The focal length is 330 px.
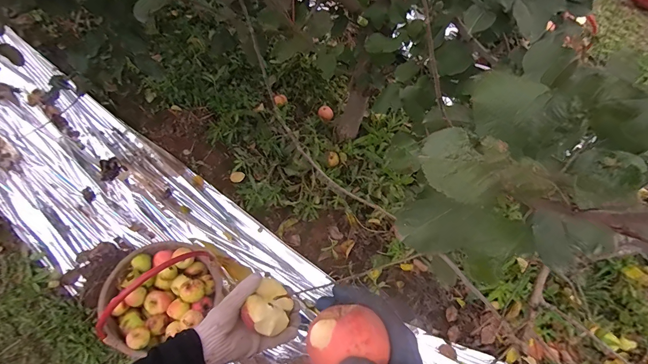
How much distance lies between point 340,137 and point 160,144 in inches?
31.97

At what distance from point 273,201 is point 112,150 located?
77.2 centimetres

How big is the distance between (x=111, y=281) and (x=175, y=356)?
845 millimetres

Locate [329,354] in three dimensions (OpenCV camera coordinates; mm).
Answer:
(4, 152, 287)

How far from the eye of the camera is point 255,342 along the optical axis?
482 mm

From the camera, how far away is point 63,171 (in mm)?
1417

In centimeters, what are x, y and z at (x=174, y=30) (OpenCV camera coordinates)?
(-85.1, -86.3, 184.4)

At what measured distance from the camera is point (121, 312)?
108.2 cm

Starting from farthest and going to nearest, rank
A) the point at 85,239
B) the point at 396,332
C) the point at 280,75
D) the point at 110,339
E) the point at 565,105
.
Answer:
the point at 280,75
the point at 85,239
the point at 110,339
the point at 396,332
the point at 565,105

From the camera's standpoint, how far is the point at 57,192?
138.6cm

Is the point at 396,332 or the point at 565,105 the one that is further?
the point at 396,332

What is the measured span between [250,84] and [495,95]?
67.60 inches

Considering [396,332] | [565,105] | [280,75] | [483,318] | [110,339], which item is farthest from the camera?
[280,75]

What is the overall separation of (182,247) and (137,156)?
518 mm

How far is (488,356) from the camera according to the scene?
1.144 metres

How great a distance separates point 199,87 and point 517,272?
162.6cm

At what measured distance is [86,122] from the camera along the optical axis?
1485mm

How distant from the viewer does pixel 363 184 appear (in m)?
1.367

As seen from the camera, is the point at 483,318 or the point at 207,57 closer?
the point at 483,318

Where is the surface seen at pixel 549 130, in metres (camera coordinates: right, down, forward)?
(0.140, -0.032, 0.202)

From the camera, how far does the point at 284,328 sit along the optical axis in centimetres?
49.3

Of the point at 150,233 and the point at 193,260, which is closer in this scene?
the point at 193,260

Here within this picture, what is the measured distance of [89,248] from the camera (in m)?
1.314
